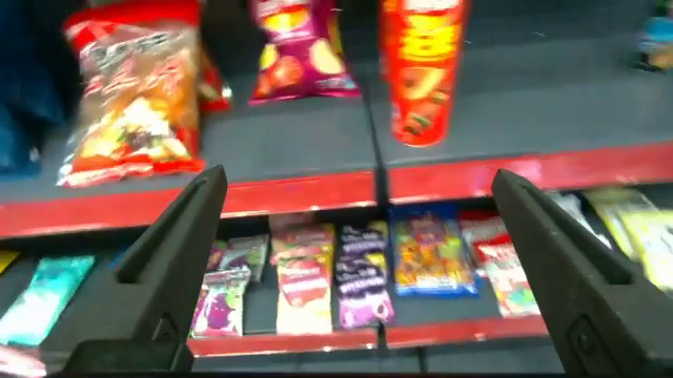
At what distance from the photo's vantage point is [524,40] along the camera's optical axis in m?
0.588

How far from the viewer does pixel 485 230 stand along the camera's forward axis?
77.4 cm

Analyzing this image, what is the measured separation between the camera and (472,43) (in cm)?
58.9

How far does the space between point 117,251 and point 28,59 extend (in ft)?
1.617

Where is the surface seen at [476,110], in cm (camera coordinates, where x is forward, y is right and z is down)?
(44.5, 18.4, -11.3)

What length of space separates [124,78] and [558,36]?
67.9cm

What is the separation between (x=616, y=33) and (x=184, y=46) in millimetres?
691

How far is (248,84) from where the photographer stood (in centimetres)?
57.6

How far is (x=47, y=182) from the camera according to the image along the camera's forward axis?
17.36 inches

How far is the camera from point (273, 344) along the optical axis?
0.690 meters

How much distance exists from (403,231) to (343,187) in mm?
424

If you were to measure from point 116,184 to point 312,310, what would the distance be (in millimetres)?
431

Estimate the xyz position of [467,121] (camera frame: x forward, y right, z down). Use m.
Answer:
(0.429, 0.165, -0.095)

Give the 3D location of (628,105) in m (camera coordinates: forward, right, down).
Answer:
(0.424, 0.364, -0.115)

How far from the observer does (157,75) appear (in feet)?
1.396

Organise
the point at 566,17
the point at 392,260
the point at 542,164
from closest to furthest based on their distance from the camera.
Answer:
1. the point at 542,164
2. the point at 566,17
3. the point at 392,260

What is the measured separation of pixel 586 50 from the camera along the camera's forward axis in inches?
21.61

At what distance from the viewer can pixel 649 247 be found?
2.364ft

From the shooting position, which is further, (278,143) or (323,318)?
(323,318)

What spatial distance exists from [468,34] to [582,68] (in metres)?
0.180

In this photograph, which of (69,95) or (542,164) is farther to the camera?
(69,95)

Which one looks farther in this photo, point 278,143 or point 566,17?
point 566,17

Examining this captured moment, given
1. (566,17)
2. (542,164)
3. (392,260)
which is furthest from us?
(392,260)
